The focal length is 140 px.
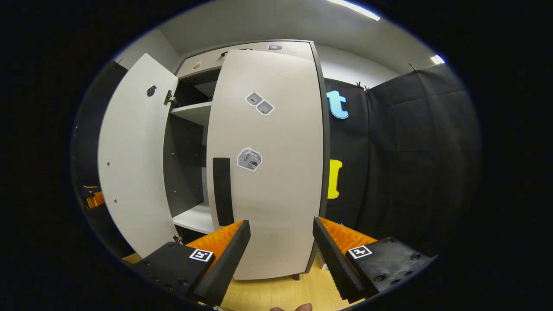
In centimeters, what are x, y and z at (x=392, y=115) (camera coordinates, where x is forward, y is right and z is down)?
(73.6, 86.6, -36.5)

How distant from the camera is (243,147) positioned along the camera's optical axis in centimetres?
29.0

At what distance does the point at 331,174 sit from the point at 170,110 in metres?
1.045

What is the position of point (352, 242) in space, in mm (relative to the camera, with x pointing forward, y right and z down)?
(78, 59, 74)

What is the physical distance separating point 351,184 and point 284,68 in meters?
1.029

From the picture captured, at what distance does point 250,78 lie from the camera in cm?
29.4

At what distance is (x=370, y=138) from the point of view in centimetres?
99.9

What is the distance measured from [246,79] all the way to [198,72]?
0.244 meters

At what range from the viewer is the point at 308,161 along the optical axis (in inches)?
12.11

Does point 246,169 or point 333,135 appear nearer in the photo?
point 246,169

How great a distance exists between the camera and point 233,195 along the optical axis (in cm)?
28.7

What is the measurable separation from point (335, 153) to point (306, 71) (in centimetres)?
79.2

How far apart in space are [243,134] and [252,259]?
395 millimetres

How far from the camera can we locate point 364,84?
1.092 metres

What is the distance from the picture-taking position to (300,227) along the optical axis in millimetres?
308

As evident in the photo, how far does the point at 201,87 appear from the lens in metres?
0.479

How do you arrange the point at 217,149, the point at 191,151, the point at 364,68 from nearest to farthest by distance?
1. the point at 217,149
2. the point at 191,151
3. the point at 364,68

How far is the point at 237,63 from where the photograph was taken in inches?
11.46

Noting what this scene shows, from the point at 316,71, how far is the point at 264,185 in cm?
38.9

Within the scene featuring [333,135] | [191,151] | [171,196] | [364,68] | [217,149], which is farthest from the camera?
[364,68]

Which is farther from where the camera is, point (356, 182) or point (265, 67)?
point (356, 182)

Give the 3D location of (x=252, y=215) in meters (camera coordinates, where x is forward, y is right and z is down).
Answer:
(0.293, -0.059, 0.149)

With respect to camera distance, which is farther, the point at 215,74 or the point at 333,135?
the point at 333,135
